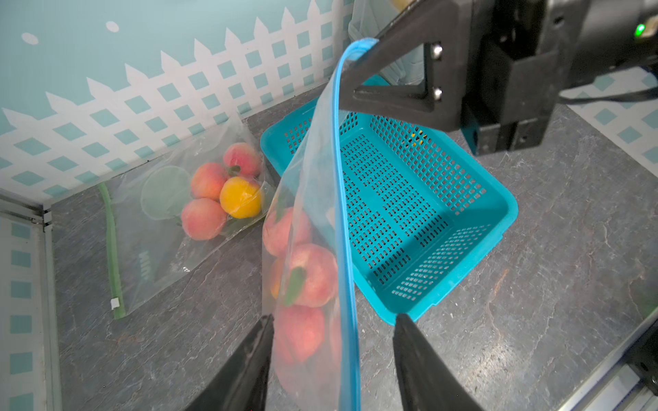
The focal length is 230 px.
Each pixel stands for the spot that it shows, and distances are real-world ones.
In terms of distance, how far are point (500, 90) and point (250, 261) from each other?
410 millimetres

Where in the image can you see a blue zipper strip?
(343, 199)

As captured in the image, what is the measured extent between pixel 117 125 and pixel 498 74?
0.608 metres

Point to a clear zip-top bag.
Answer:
[312,228]

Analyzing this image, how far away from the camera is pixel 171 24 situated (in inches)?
15.11

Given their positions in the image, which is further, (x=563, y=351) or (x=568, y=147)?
(x=568, y=147)

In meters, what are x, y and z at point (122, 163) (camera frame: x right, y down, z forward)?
(-0.464, -0.073, 0.508)

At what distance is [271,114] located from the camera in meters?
0.550

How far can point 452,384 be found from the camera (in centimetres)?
6.2

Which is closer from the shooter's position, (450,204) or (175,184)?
(450,204)

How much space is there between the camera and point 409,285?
0.352m

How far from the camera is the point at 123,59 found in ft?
1.249

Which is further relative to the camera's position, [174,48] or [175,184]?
[175,184]

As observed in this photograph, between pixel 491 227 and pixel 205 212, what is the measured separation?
1.481 feet

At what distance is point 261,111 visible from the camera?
55.5cm

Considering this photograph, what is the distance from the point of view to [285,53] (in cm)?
52.7

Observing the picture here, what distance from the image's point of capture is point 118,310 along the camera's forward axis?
37.1cm

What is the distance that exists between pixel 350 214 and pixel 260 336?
37.0 cm

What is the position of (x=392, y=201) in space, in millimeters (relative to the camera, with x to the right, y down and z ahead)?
(120, 4, 457)
